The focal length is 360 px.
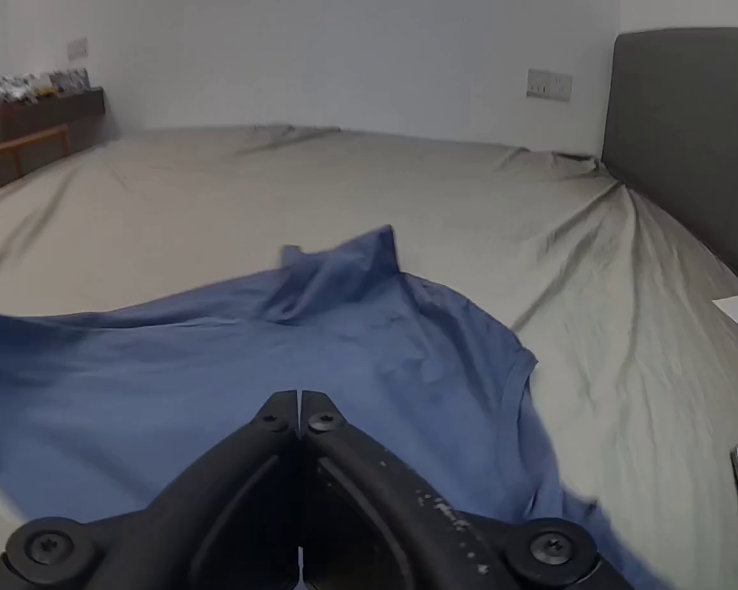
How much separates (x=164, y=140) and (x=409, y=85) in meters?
0.943

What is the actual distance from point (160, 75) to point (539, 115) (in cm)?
158.3

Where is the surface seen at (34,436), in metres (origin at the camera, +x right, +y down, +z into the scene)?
(-0.269, 0.136, 0.203)

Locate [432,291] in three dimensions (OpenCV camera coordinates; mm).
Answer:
(73, -3, 417)

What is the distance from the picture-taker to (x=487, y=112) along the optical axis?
1168 millimetres

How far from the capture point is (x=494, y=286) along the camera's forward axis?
0.463 metres

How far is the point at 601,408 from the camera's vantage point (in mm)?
300

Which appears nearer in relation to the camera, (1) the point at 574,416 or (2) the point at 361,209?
(1) the point at 574,416

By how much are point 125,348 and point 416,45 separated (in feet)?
4.164

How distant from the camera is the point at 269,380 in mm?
312

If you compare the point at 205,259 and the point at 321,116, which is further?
the point at 321,116

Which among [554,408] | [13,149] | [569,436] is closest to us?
[569,436]

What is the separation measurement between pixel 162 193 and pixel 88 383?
1.789 ft

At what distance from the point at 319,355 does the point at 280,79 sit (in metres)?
1.247

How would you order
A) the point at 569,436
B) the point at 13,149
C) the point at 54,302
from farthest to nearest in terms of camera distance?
the point at 13,149 → the point at 54,302 → the point at 569,436

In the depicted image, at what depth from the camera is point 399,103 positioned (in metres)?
1.194

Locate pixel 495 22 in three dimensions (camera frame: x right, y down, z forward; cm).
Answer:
(48.4, -90.8, 97.7)

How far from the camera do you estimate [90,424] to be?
0.233 m

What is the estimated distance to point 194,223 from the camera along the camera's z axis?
560 mm

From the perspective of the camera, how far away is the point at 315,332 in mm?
369

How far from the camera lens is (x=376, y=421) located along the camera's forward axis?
28.9 cm

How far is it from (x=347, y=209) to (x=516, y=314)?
0.356 meters
